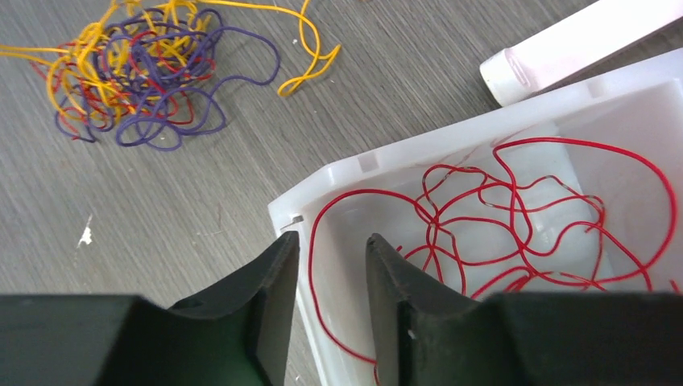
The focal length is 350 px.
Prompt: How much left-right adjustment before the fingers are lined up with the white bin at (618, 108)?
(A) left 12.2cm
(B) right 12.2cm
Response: B

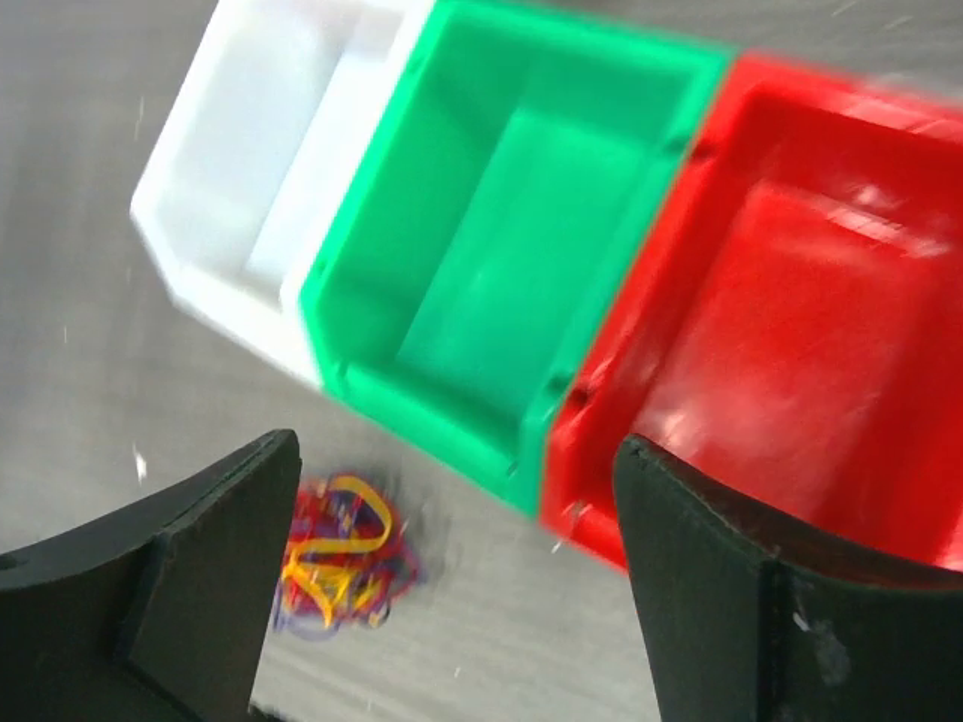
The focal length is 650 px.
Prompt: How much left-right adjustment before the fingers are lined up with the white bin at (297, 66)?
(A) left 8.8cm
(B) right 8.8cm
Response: A

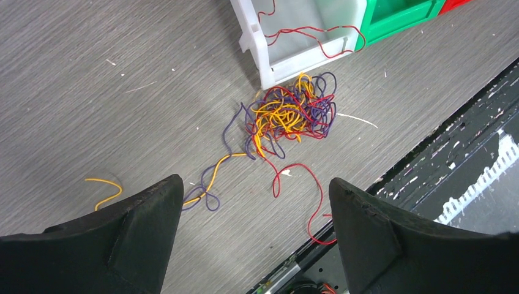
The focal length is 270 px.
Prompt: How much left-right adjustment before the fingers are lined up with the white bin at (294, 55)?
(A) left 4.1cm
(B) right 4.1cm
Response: B

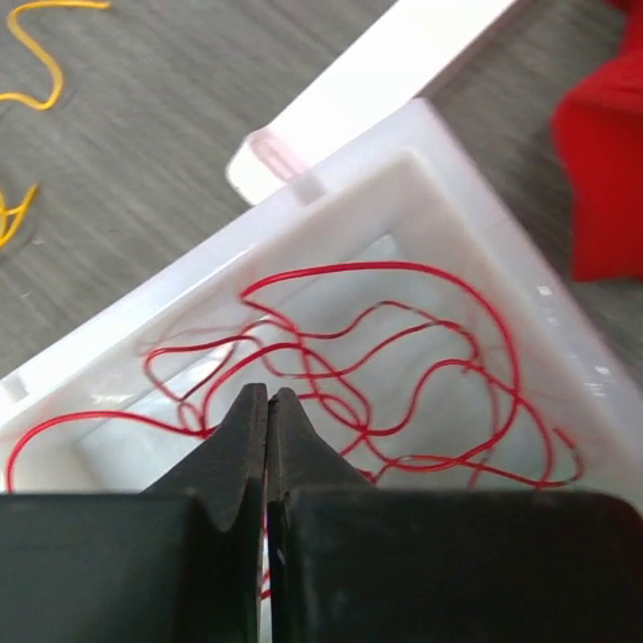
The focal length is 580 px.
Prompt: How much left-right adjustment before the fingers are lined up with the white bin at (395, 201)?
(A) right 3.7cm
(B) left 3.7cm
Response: A

